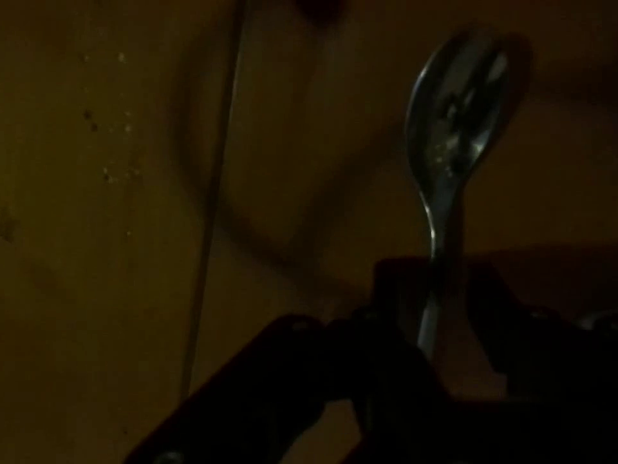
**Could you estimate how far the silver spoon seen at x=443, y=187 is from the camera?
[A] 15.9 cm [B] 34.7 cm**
A

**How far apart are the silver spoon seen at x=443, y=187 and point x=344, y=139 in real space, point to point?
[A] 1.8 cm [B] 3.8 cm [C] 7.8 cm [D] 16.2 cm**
B

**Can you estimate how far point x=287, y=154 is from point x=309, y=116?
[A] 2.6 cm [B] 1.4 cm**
B

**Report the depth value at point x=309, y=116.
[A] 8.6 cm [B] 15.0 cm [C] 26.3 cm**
B

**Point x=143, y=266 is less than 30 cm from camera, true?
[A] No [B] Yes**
B

